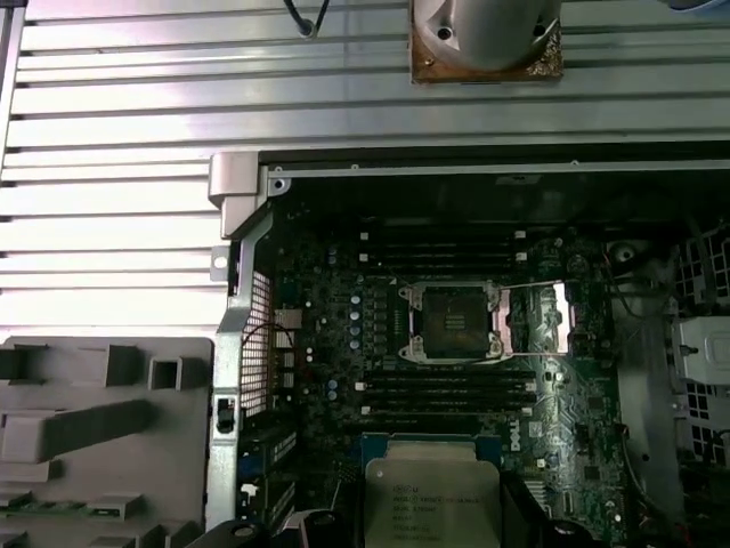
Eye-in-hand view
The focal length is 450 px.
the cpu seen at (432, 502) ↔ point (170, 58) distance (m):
0.545
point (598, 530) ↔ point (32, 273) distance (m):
0.601
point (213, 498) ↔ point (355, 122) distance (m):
0.373
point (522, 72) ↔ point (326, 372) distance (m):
0.363
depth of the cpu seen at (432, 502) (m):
0.130
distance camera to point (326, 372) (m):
0.410
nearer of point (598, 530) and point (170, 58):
point (598, 530)
